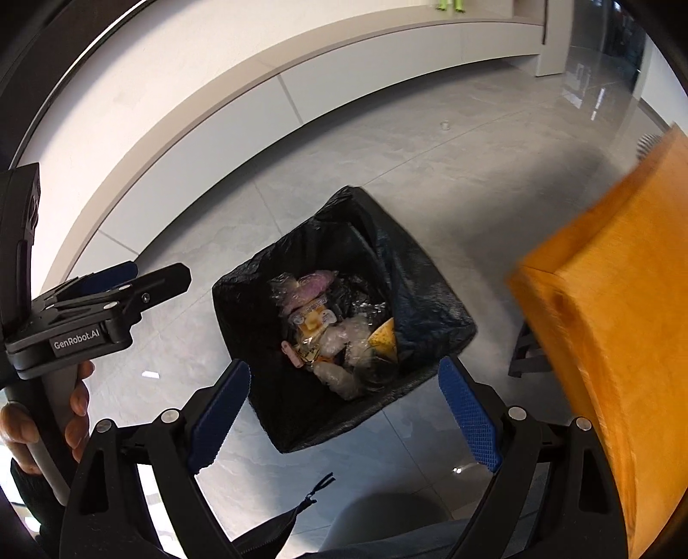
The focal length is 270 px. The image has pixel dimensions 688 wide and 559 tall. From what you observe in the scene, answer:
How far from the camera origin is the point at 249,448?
0.533 m

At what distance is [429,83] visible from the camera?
31.88 inches

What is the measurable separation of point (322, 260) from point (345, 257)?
0.047m

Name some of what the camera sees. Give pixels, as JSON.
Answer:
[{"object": "orange wooden tabletop", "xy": [602, 323]}]

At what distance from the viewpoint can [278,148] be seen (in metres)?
0.839

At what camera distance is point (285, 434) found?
34.7 cm

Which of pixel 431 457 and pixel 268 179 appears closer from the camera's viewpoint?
pixel 431 457

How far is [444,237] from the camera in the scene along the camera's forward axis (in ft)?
1.927

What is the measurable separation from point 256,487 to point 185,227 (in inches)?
34.80

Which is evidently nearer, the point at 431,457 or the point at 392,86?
the point at 431,457

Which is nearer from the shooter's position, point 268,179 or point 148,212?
point 148,212

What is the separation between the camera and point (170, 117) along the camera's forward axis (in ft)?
1.720

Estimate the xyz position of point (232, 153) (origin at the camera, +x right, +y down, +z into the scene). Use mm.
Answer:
(-293, -348, 579)

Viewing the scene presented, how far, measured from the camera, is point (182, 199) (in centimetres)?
60.1

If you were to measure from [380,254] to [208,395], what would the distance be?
346 mm

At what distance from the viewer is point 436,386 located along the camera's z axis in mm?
489

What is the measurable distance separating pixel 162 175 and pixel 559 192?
108.1cm

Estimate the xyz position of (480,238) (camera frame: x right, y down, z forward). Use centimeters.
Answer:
(31.9, -11.9, 56.5)
